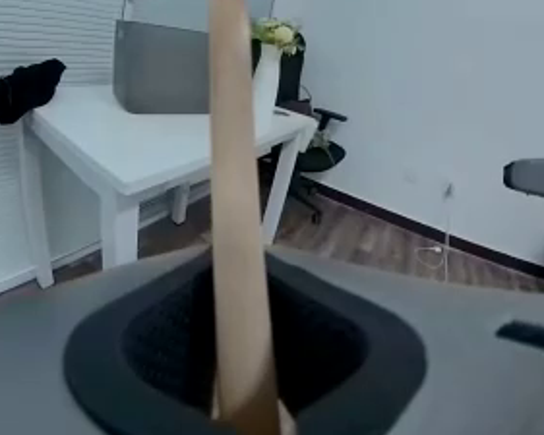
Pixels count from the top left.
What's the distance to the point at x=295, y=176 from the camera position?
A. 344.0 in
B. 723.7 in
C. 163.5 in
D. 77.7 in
D.
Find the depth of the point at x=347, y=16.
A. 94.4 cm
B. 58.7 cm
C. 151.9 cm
C.
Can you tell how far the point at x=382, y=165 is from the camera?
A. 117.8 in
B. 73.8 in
B.
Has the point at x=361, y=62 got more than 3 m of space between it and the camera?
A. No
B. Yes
A.
